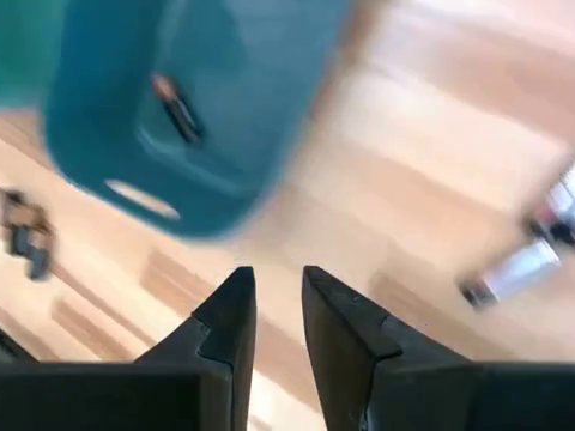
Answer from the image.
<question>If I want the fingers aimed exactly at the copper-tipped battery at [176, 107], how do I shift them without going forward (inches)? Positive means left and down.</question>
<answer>2, -1</answer>
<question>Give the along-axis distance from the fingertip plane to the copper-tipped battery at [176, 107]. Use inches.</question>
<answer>7</answer>
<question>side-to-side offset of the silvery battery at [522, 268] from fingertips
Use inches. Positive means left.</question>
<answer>-6</answer>
